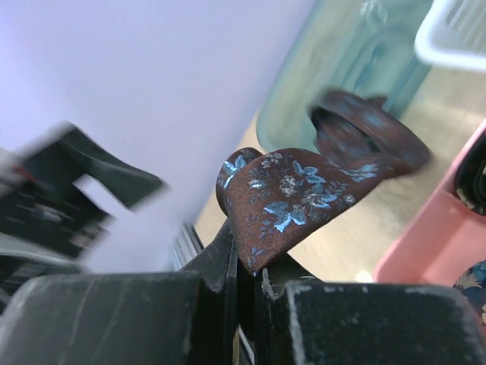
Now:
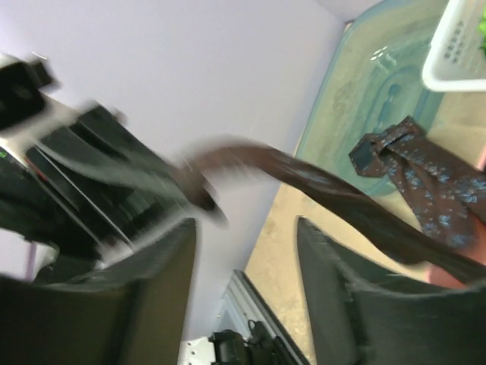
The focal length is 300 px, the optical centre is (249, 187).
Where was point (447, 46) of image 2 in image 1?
[450, 9]
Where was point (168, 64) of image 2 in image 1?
out of view
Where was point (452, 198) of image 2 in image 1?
moved
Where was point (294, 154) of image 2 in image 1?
[261, 108]
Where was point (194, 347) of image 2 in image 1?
hidden
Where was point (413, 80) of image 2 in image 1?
[403, 44]
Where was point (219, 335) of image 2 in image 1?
hidden
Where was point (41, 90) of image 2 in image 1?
moved
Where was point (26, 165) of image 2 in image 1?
moved
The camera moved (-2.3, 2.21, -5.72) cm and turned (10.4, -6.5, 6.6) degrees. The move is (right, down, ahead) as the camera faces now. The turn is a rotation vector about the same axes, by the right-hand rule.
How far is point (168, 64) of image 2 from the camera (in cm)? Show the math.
Same point in image 1: out of view, so can't triangulate
Depth by eye: about 65.3 cm
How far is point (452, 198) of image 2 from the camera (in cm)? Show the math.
Same point in image 1: it moved, so can't triangulate
Depth by eye: about 32.9 cm
